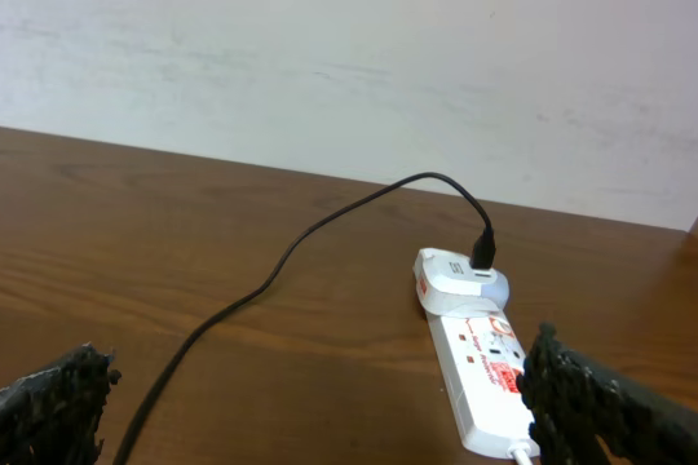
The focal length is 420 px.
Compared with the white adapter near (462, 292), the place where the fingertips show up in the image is lower.
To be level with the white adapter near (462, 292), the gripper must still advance 21.0 cm.
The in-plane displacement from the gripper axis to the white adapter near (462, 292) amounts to 12.3 cm to the right and 11.1 cm down.
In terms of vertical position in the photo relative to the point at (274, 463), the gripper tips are further up.
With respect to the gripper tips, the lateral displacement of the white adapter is 12.3 cm to the right.
